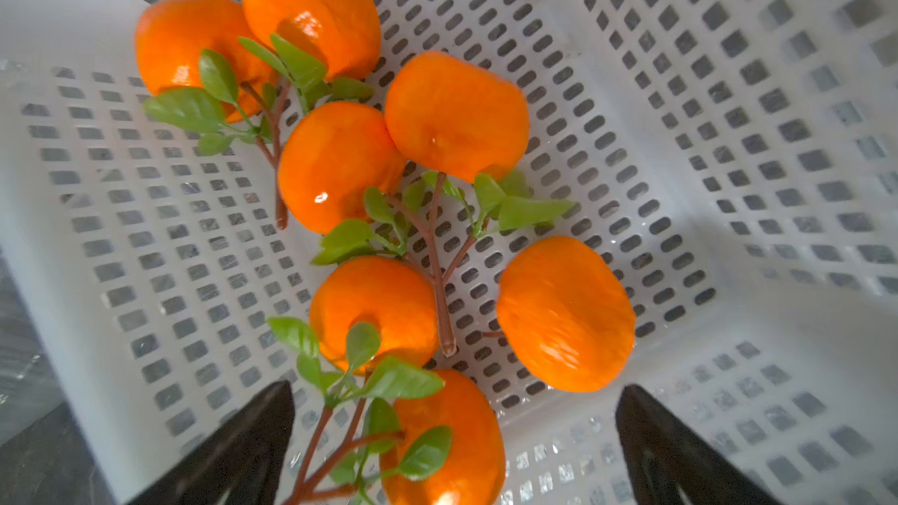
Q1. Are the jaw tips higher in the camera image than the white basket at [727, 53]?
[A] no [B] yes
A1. A

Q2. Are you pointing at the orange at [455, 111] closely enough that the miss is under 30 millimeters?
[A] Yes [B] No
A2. B

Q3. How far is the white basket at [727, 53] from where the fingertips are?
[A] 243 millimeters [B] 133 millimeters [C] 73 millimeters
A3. B

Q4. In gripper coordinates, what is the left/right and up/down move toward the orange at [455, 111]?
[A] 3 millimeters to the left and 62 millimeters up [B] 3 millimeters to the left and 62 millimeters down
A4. A

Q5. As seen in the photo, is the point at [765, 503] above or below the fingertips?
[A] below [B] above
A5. A

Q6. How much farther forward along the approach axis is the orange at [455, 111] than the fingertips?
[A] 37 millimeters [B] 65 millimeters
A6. B

